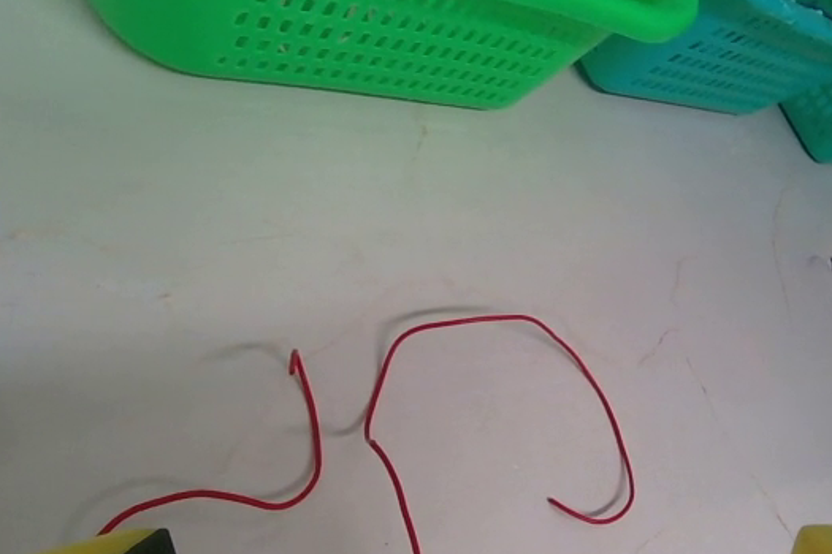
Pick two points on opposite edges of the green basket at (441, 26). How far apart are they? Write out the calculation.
Actual size ≈ 21.4 cm
Opposite edges: (111, 27), (685, 27)
Size in the image = 685 - 111 = 574 px
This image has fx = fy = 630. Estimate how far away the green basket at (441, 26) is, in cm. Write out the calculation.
Distance from the camera = focal length · actual size / size in the image = 630 · 21.4 / 574 = 23.5 cm
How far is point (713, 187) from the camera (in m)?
0.41
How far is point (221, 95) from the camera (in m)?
0.23
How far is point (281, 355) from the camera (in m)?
0.20
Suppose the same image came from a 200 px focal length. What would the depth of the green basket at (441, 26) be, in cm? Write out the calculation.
Distance from the camera = focal length · actual size / size in the image = 200 · 21.4 / 574 = 7.5 cm
